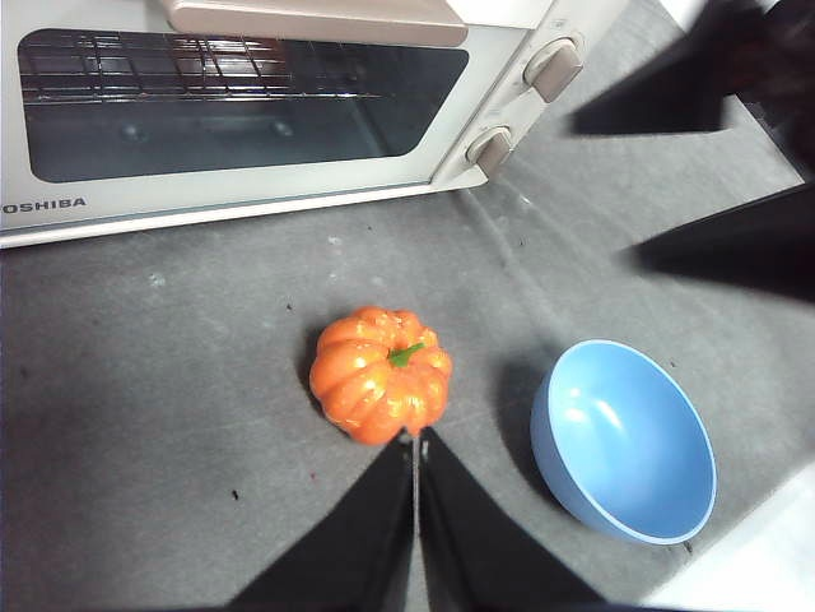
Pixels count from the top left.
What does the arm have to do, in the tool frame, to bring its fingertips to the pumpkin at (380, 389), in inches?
0.9 inches to the left, then 3.3 inches down, then 7.1 inches forward
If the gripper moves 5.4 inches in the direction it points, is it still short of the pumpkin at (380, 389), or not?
Yes
